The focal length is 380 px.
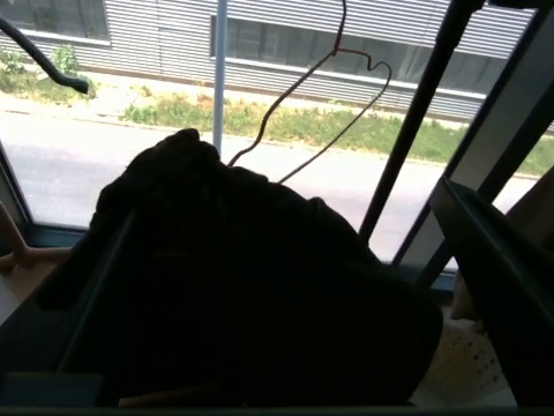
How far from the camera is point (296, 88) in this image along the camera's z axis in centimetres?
124.8

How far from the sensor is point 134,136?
4.472ft

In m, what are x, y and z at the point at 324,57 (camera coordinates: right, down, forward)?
(0.152, -0.475, 1.178)

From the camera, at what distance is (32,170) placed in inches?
56.96

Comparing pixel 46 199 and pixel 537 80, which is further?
pixel 46 199

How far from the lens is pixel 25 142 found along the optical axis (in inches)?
53.95

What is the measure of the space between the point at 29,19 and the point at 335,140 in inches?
41.19

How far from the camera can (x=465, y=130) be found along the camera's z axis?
1350 millimetres

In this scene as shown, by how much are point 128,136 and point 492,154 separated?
1.284m

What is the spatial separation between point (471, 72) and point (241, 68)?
74.4cm

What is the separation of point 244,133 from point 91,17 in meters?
0.586

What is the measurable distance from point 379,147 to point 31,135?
1.283 metres

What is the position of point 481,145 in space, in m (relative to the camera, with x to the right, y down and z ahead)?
(0.725, -0.223, 1.325)

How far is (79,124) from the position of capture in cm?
132.6

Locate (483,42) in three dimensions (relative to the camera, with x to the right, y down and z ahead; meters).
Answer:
(0.635, -0.510, 1.150)

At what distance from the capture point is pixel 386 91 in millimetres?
1255

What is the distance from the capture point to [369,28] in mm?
1119

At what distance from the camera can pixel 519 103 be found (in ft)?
3.862

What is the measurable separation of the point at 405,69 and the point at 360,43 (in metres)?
0.178
